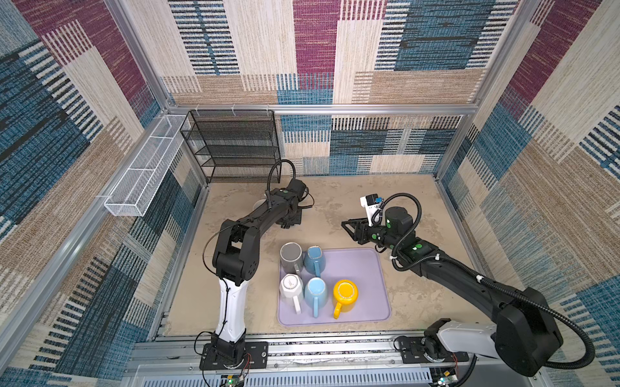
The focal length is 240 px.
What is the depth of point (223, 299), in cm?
59.8
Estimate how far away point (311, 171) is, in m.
1.25
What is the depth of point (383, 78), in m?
0.90
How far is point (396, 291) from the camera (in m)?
0.87
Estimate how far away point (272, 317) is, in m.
0.82
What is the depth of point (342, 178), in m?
1.25
